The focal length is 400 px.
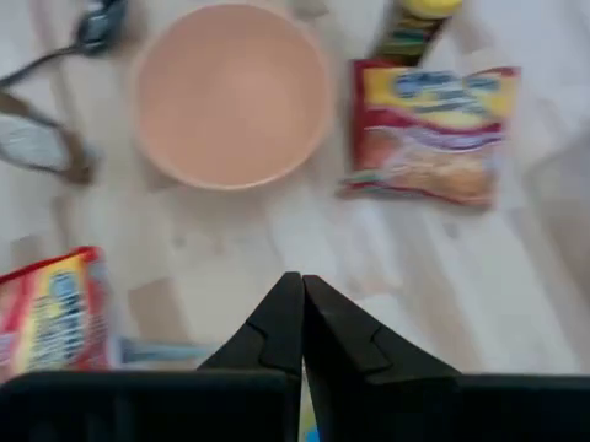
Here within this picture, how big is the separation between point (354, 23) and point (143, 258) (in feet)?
0.96

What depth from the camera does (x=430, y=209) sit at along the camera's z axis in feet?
1.17

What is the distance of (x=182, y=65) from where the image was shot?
31.5 centimetres

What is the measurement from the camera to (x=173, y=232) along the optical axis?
0.34 meters

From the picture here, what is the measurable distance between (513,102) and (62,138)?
395 mm

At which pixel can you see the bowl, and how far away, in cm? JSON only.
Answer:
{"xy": [231, 108], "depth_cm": 35.1}

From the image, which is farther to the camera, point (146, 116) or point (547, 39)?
point (547, 39)

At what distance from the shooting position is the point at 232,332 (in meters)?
0.33

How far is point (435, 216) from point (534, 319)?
4.52 inches

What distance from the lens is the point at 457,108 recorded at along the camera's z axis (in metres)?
0.31

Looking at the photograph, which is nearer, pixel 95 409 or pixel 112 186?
pixel 95 409

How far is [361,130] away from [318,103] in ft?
0.17

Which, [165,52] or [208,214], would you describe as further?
[208,214]

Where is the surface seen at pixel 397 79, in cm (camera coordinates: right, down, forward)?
(7.9, -11.0, 31.6)

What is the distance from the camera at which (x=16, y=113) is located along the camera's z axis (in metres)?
0.27

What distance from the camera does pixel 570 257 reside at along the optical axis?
35.3 cm

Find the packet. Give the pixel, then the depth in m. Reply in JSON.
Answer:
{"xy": [432, 129], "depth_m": 0.311}

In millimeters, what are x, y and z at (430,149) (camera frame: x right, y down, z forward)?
(103, -55, 312)

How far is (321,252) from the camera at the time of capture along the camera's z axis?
343 mm
